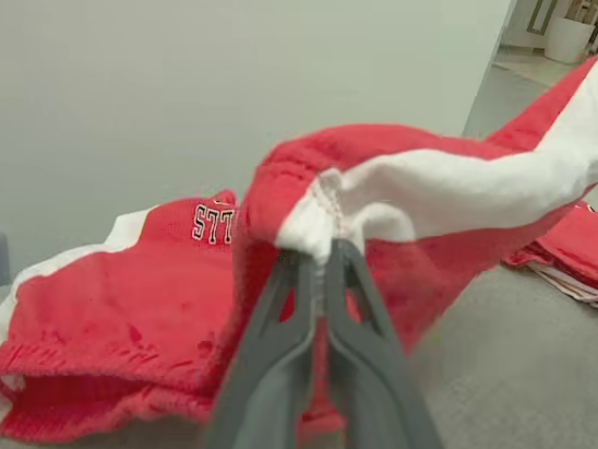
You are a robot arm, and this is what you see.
**Question:** Seen from the camera, which is farther off, the spot at column 557, row 276 or the spot at column 320, row 62?
**Answer:** the spot at column 320, row 62

**Question:** Seen from the camera, which is farther off, the spot at column 299, row 50 or the spot at column 435, row 42?
**Answer:** the spot at column 435, row 42

**Question:** Seen from the camera, which is farther off, the spot at column 531, row 283 or the spot at column 351, row 14?
**Answer:** the spot at column 351, row 14

**Question:** how far apart the spot at column 320, row 62 and the spot at column 0, row 42
**Answer:** 41.1 cm

**Question:** Please determine how far apart the spot at column 351, row 14 and the spot at column 531, row 283 are.
**Answer:** 49.4 cm

**Question:** Compute the depth of the spot at column 0, row 42 in camera coordinates.
**Answer:** 46.6 cm

